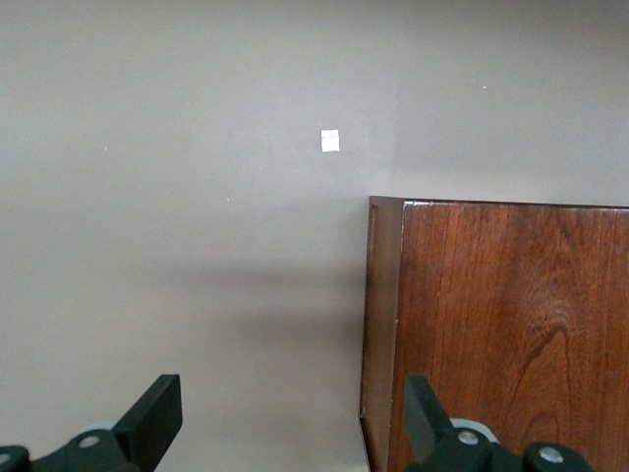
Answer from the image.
Q: Before approaching the small white tag at column 328, row 135, how far must I move horizontally and vertically to be lined up? Give it in centimeters.
A: 2.5 centimetres to the right; 17.6 centimetres up
Q: How far ahead along the tool axis is the small white tag at column 328, row 135 from the TCP? Give it in centimeters.
A: approx. 38.4 centimetres
